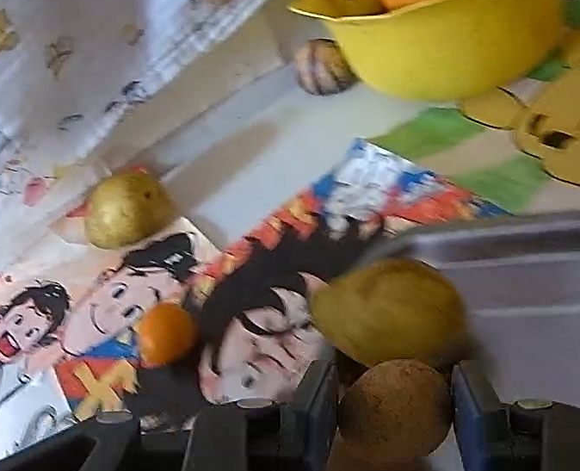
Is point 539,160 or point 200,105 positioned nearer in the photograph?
point 539,160

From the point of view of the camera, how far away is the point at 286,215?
43.1 cm

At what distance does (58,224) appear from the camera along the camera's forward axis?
52.4 cm

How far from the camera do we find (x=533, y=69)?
0.447 meters

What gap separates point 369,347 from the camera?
275 mm

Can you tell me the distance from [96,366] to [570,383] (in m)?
0.282

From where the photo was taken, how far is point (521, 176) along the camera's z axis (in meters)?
0.357

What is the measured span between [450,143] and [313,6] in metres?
0.149

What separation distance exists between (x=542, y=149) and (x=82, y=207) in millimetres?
367

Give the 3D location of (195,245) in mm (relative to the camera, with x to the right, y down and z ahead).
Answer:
(-67, 7, 453)

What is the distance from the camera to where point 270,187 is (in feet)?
1.550

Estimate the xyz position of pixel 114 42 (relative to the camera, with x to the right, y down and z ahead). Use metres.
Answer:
(-0.138, -0.145, 0.468)

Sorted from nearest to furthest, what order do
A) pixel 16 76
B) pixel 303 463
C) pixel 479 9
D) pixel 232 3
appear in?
pixel 303 463 < pixel 479 9 < pixel 16 76 < pixel 232 3

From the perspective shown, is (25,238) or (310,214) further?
(25,238)

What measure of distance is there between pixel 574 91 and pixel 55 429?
0.407 m

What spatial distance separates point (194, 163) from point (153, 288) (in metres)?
0.139

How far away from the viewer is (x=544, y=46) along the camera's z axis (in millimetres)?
411

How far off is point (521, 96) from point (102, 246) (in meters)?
0.331

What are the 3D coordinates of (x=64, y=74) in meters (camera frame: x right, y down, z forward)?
(-0.172, -0.117, 0.452)

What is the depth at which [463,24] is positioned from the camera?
1.232 feet

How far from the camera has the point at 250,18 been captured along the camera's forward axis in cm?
52.4

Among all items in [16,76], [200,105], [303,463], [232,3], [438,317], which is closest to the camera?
[303,463]

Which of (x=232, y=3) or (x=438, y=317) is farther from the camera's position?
(x=232, y=3)
